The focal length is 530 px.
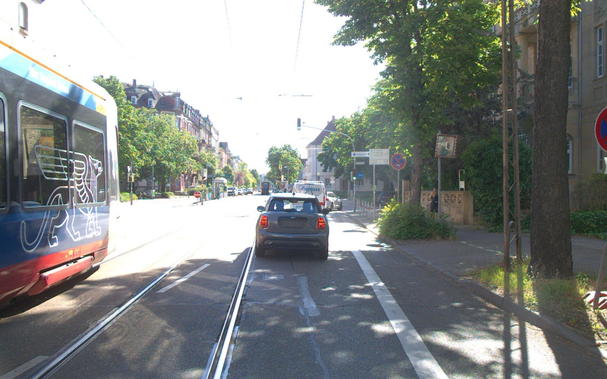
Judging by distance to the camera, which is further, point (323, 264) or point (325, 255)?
point (325, 255)

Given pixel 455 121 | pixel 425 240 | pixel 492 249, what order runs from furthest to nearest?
pixel 455 121, pixel 425 240, pixel 492 249

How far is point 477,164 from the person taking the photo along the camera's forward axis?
19617mm

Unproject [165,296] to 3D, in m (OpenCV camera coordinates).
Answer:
(-1.95, 1.45, 7.44)

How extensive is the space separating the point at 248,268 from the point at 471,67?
1127 centimetres

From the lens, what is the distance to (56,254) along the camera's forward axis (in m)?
7.14

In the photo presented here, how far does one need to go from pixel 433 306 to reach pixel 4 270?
5399mm

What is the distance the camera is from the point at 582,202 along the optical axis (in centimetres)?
2425

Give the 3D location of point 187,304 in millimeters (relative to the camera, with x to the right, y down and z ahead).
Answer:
(-1557, 1470, 7081)

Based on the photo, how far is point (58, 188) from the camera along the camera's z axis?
28.9 feet

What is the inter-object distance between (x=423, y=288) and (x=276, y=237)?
149 inches

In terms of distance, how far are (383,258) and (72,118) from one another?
25.0 ft

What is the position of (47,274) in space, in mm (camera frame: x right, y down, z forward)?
(-3349, 1062, 6904)

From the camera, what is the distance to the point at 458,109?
876 inches

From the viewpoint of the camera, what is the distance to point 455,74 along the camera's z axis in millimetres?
18390

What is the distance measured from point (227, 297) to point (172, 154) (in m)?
71.8

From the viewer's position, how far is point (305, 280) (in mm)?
9084

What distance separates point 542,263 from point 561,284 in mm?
740

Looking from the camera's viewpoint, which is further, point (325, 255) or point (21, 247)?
point (325, 255)

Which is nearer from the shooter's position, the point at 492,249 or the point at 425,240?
the point at 492,249

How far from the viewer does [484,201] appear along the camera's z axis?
1941cm

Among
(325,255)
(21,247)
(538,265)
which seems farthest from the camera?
(325,255)

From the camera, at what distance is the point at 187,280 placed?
8822 mm
